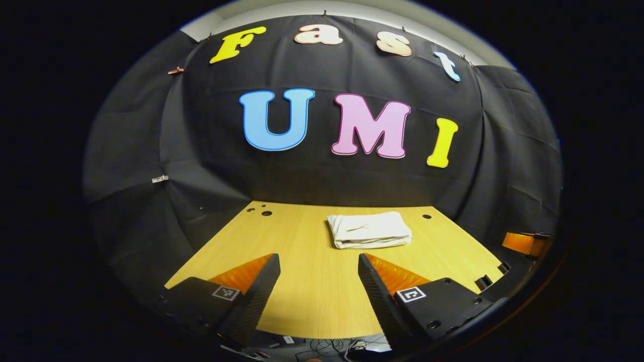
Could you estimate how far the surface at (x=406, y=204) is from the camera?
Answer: Roughly 825 mm from the viewpoint.
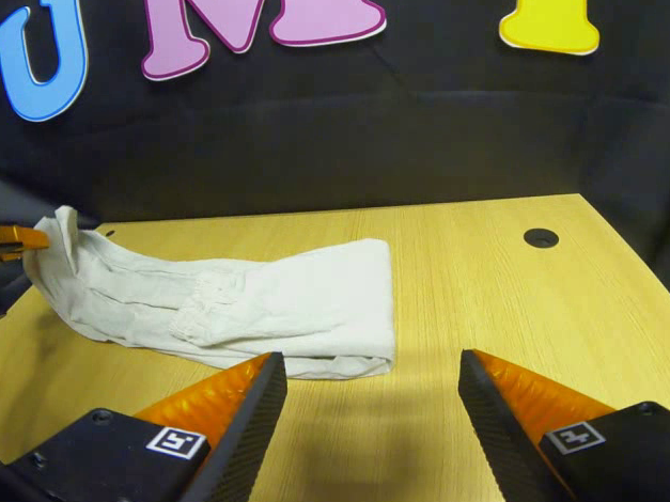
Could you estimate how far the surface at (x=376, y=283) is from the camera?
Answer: Roughly 385 mm from the viewpoint.
